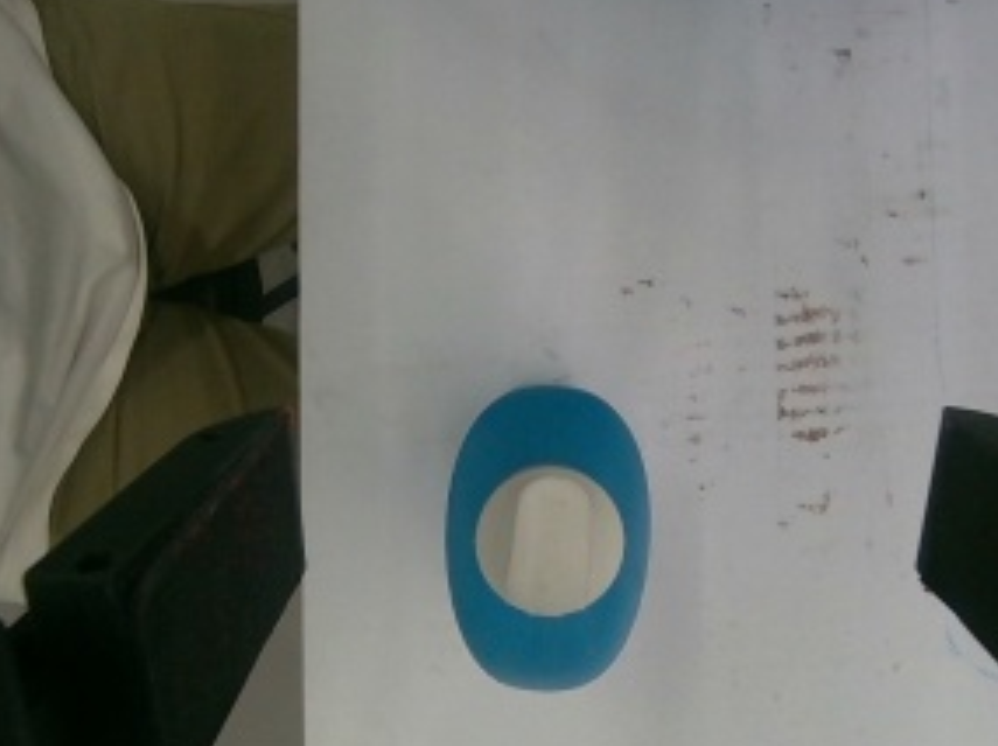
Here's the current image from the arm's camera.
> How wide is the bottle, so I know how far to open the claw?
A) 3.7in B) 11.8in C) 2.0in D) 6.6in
C) 2.0in
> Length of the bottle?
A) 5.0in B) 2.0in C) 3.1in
C) 3.1in
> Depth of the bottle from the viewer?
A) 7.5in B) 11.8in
A) 7.5in
